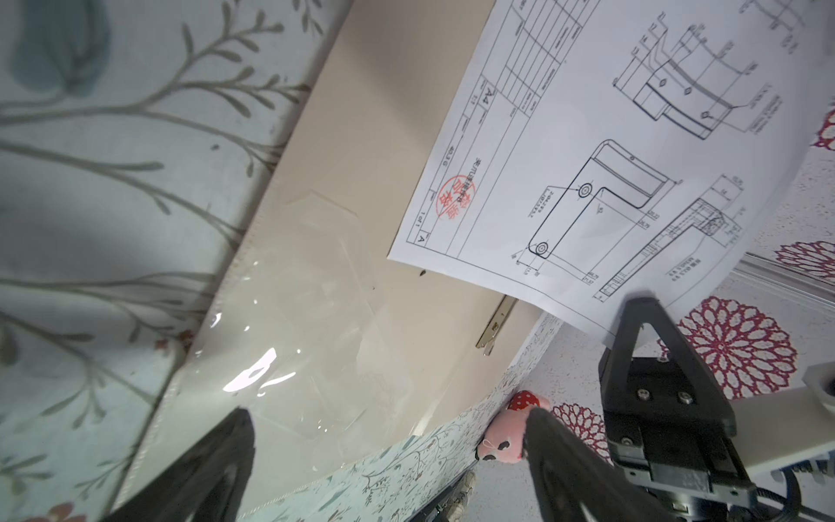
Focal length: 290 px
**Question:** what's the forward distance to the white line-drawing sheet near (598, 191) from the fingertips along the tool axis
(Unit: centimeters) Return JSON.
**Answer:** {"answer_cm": 11.0}

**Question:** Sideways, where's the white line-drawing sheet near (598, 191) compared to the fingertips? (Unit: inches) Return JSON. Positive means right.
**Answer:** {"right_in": 5.0}

